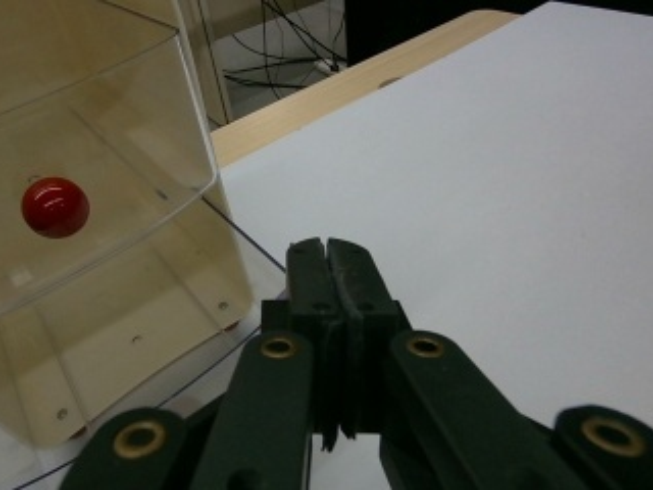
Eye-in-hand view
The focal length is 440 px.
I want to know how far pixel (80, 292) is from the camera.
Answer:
26 centimeters.
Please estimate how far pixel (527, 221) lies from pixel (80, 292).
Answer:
29 centimeters.
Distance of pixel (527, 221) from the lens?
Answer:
31 centimeters.
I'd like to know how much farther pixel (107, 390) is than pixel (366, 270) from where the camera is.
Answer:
12 centimeters.
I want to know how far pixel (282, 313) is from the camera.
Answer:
9 centimeters.
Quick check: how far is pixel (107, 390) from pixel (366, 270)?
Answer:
18 centimeters.
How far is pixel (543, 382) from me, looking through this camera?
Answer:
22 centimeters.
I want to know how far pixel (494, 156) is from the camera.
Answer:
36 centimeters.
